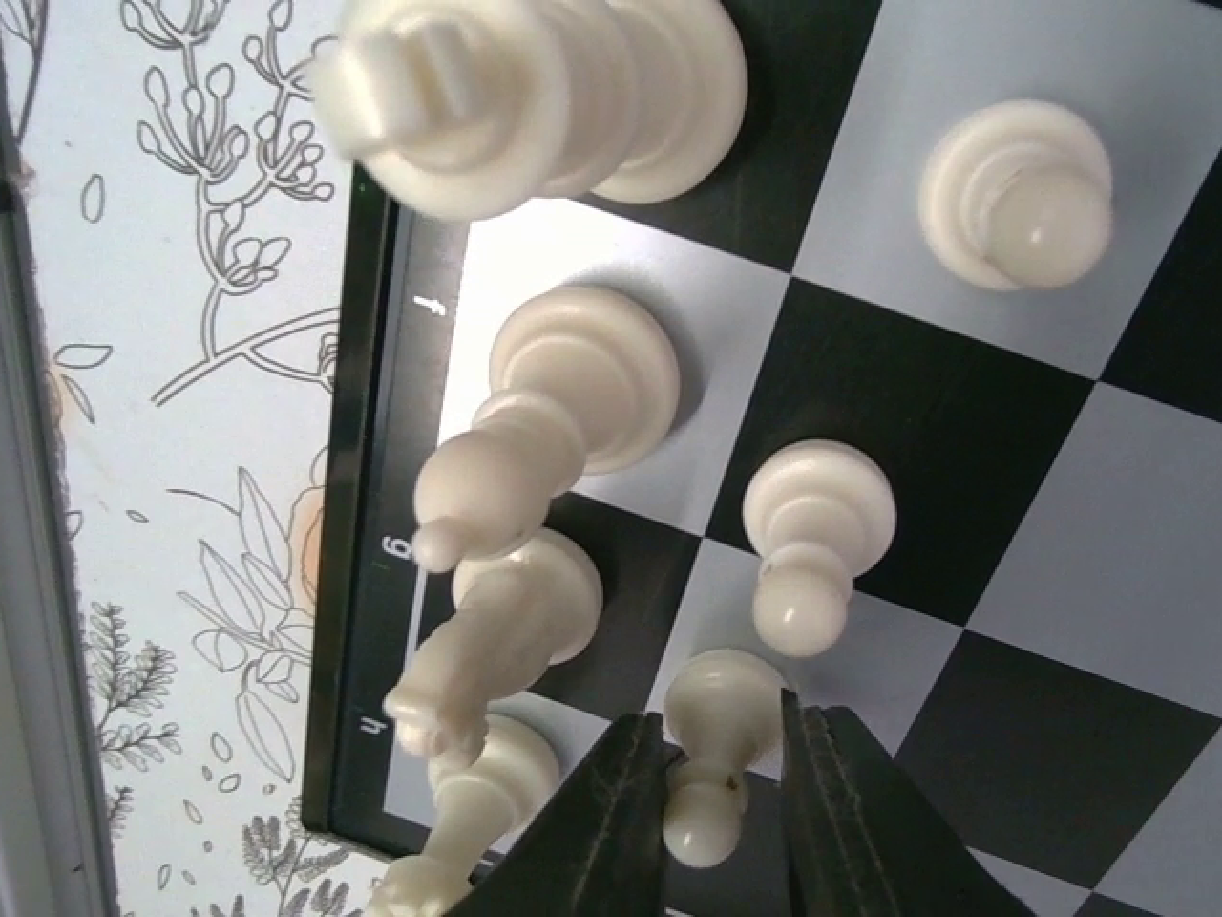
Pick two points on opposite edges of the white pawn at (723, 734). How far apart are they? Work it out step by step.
Actual size ≈ 2.3 cm
Opposite edges: (723, 650), (723, 860)
Size in pixels = 860 - 650 = 210 px
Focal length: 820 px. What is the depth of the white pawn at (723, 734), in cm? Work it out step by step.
Depth = focal length * actual size / size in pixels = 820 * 2.3 / 210 = 9.0 cm
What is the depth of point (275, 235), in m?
0.106
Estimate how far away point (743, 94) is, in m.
0.071
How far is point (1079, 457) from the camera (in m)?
0.083
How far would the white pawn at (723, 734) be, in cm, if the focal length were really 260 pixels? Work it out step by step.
Depth = focal length * actual size / size in pixels = 260 * 2.3 / 210 = 2.8 cm
